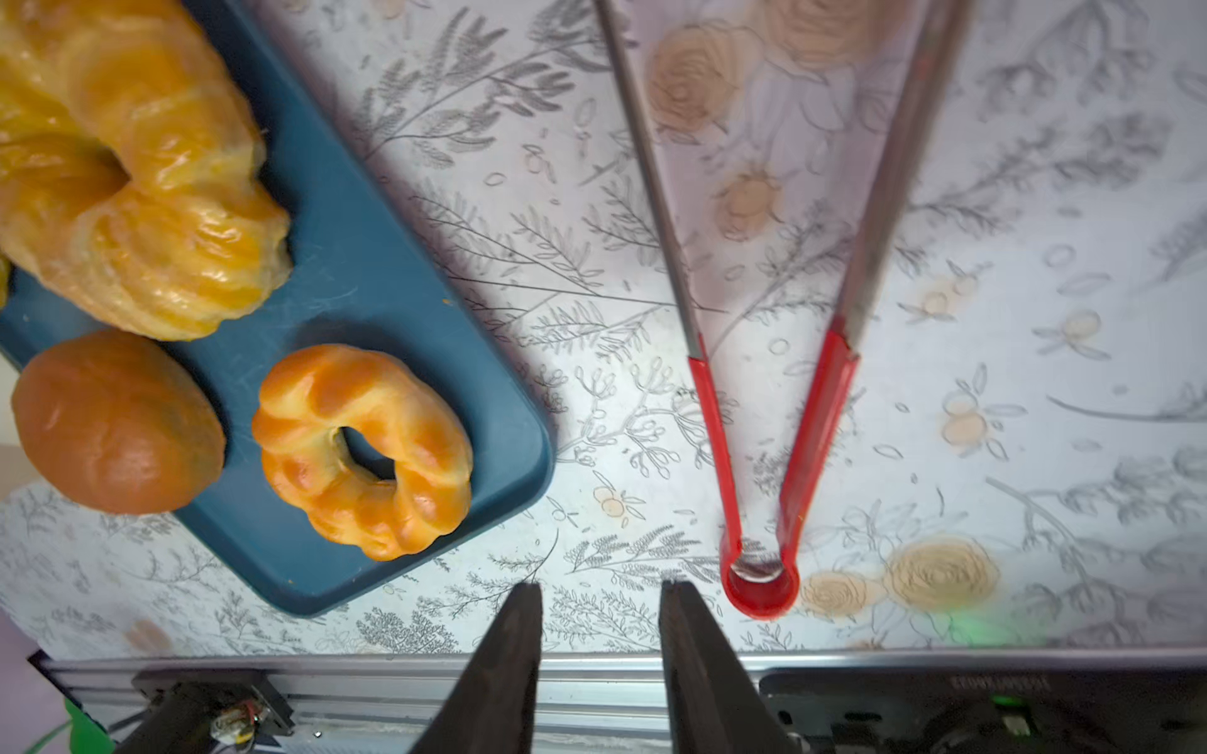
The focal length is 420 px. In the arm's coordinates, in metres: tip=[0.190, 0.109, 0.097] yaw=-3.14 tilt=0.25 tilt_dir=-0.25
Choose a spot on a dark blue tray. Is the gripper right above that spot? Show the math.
Dark blue tray: pixel (366, 294)
Going straight down, the gripper lands at: (652, 411)
Offset right in the image ≈ -0.130 m
Offset up in the image ≈ 0.039 m
Image right, in the arm's axes = (cos(yaw), sin(yaw)) = (cos(-3.14), sin(-3.14)) = (-1.000, -0.002)
Image up, in the arm's axes = (-sin(yaw), cos(yaw)) = (0.002, -1.000)
Move = offset right · image right + offset up · image up = -0.130 · (-1.000, -0.002) + 0.039 · (0.002, -1.000) = (0.130, -0.039) m
New position = tip + move = (0.190, 0.109) + (0.130, -0.039) = (0.320, 0.070) m
Distance to move = √(0.130² + (-0.039)²) = 0.136 m
Lined up (within 0.02 m)? 0.136 ≥ 0.02, so no
